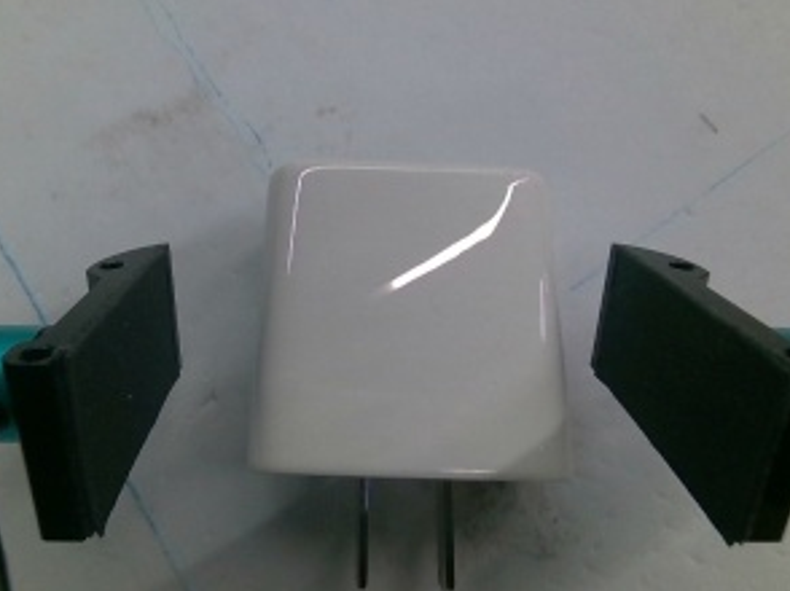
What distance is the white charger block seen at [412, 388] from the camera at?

I'd estimate 8.3 centimeters.

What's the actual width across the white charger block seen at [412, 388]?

About 4.3 centimeters, judging by the image.

